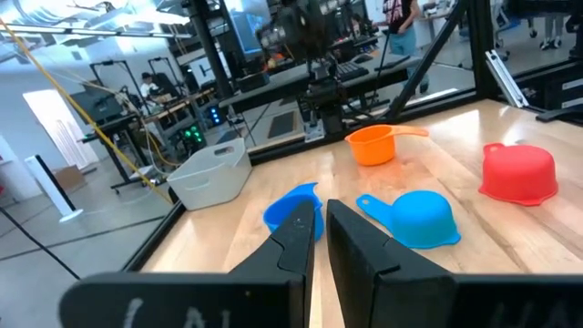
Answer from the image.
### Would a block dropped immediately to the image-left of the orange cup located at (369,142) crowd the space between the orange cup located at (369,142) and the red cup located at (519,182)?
No

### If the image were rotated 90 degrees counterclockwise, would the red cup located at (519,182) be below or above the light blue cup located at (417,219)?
Above

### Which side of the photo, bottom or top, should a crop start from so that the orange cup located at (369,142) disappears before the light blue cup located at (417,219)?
Top

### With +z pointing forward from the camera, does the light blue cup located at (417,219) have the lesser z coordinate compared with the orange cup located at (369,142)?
Yes

